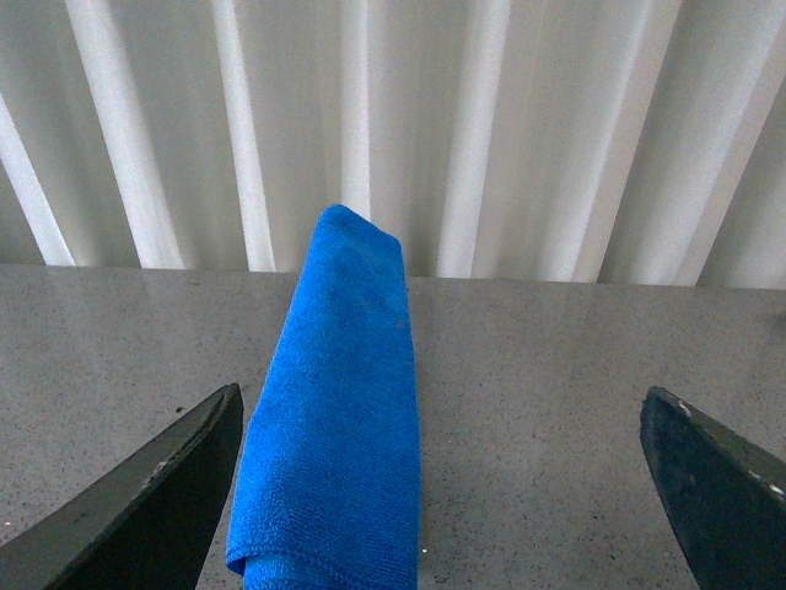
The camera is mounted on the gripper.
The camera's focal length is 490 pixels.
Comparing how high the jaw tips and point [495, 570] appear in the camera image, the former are higher.
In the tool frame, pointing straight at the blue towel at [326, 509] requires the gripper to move down.
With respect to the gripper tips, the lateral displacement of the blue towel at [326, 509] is 41 mm to the left.
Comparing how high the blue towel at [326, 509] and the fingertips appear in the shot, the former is lower.
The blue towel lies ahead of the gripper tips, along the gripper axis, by 78 mm.
